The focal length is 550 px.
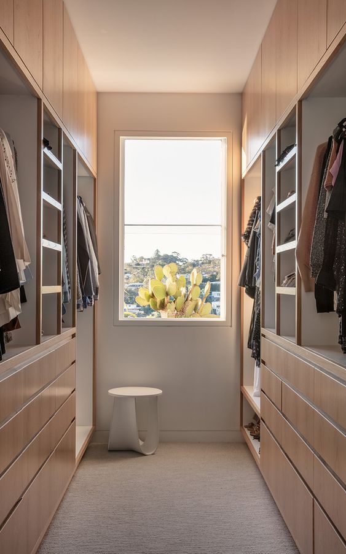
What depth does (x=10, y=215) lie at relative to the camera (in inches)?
81.6

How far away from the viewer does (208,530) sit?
2.73 meters

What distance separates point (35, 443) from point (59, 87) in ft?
5.82

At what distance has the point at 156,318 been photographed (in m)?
4.45

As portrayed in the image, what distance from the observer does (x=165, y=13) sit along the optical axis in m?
3.11

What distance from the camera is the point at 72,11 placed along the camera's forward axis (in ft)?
10.1

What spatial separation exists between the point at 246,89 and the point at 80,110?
1350mm

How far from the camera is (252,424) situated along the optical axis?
14.0 ft

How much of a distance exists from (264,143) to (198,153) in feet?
4.61

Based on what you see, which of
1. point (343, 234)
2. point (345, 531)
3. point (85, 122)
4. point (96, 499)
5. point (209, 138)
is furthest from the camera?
point (209, 138)

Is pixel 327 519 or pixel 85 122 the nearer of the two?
pixel 327 519

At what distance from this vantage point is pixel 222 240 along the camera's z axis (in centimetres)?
456

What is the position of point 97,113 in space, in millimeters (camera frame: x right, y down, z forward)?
(-607, -1317, 4441)

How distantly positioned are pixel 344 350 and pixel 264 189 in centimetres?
150

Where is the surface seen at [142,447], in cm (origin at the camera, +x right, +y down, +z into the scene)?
(-22, 124, 403)

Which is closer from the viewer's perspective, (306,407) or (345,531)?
(345,531)

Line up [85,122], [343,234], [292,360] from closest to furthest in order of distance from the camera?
[343,234] → [292,360] → [85,122]

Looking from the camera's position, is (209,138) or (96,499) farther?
(209,138)

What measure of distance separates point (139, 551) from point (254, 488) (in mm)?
1053

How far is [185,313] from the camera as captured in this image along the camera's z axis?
4.57 m

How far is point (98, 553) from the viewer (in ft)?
8.13

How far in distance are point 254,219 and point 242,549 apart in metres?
2.15

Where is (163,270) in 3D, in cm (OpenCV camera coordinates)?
(-8, -6, 462)
